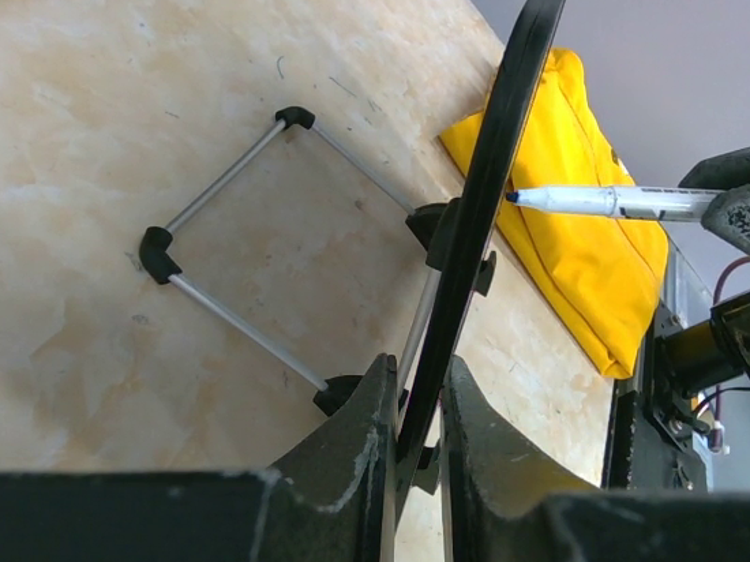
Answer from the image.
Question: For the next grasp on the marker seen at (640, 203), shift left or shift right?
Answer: Right

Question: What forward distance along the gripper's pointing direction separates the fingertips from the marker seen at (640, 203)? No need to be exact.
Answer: 0.05 m

